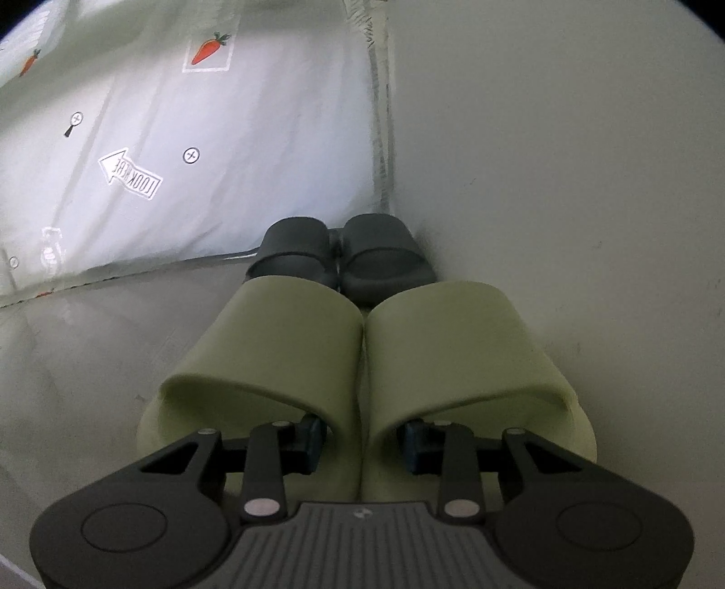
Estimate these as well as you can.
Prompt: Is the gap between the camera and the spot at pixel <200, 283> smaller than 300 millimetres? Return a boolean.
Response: false

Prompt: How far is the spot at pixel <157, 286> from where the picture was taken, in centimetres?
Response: About 47.4 centimetres.

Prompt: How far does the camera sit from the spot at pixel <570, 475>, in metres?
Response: I'd say 0.061 metres.

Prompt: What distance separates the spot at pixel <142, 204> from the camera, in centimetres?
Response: Its depth is about 47.9 centimetres.

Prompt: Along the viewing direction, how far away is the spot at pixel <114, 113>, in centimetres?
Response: Its depth is about 37.4 centimetres.

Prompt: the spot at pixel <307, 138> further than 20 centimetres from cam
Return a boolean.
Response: true

